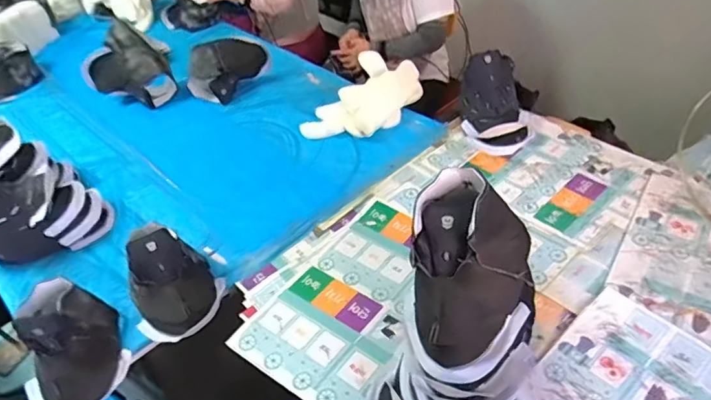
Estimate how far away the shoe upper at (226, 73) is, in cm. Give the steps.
Endpoints: (188, 67), (267, 67)
Physical size ≈ 27.5 cm
Size in the image = 267 - 188 = 79 px
Focal length ≈ 490 px
Depth = focal length × physical size / size in the image = 490 × 27.5 / 79 = 170.6 cm
